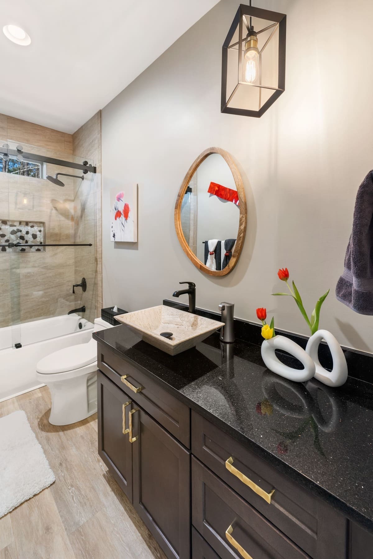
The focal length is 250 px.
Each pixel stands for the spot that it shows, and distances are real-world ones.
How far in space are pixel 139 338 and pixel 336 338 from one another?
93 centimetres

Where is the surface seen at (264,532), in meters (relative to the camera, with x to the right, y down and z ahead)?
(0.20, 0.66, 0.66)

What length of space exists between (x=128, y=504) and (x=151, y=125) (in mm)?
2447

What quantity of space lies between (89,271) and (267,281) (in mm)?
2159

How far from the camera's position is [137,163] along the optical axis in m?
2.05

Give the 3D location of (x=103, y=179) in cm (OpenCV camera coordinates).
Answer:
(-84, -101, 253)

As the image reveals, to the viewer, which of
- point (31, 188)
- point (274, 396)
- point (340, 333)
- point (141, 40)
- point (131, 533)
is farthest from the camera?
point (31, 188)

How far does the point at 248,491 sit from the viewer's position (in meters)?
0.69

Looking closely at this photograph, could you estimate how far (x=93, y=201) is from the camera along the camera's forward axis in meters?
2.70

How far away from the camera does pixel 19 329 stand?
251 centimetres

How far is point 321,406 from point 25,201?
3.01 metres

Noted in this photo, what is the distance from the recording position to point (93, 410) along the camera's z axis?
82.3 inches

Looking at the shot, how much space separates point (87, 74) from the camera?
6.59ft

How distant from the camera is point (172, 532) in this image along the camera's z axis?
98cm

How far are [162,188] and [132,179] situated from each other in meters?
0.45

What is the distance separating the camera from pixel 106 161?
2.47 m

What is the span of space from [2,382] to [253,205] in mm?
2533

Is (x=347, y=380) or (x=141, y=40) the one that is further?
(x=141, y=40)

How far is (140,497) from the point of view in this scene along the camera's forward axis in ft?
3.81

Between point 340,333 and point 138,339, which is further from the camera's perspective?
point 138,339

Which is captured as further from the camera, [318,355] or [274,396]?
[318,355]

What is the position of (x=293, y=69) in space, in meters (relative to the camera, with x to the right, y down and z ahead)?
(0.47, -0.92, 1.10)

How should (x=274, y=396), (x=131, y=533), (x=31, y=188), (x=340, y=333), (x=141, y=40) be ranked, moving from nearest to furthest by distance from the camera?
(x=274, y=396), (x=340, y=333), (x=131, y=533), (x=141, y=40), (x=31, y=188)
